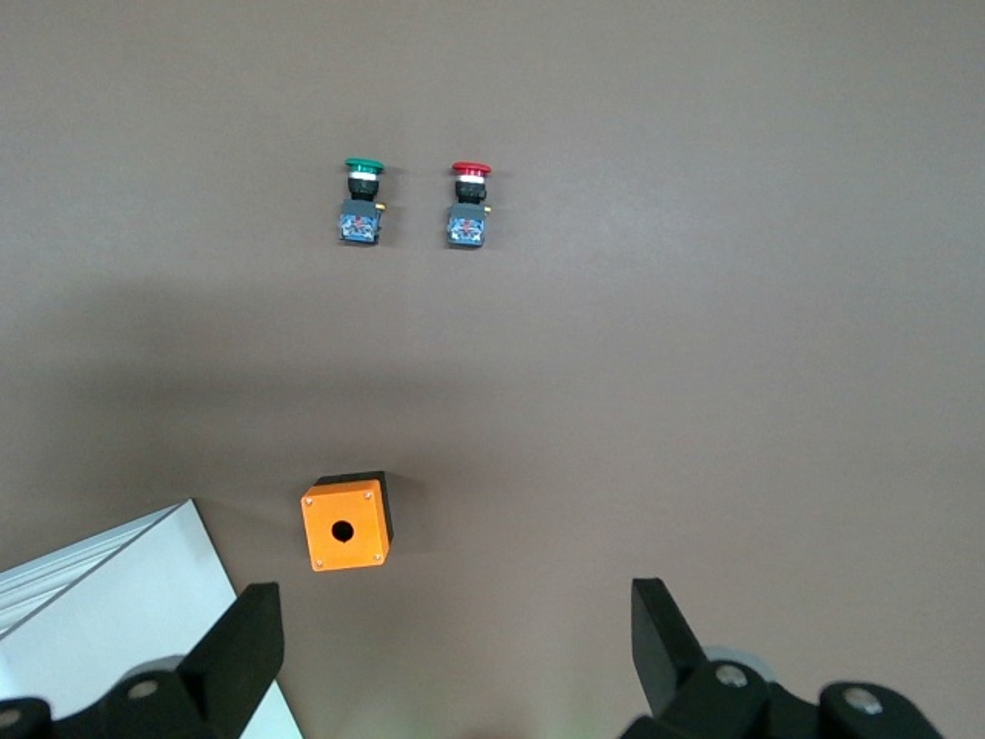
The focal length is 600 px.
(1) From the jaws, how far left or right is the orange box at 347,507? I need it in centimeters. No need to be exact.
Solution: Left 13 cm
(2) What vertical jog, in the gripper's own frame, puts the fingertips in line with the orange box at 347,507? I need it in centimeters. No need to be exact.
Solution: Down 12 cm
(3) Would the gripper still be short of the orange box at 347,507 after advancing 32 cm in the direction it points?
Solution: Yes
